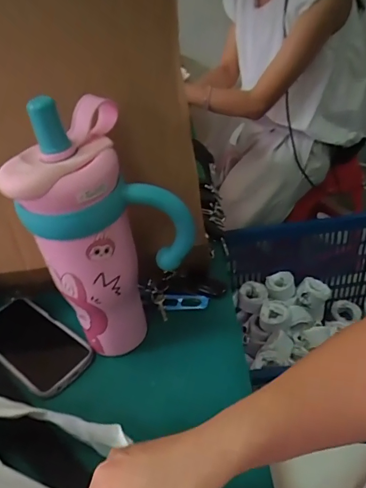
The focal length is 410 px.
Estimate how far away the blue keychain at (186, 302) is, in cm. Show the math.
Edges: (163, 302), (208, 302)
True span ≈ 6.2 cm
Apparent span = 208 − 163 = 45 px
Depth = focal length × true span / apparent span = 410 × 6.2 / 45 = 56.5 cm
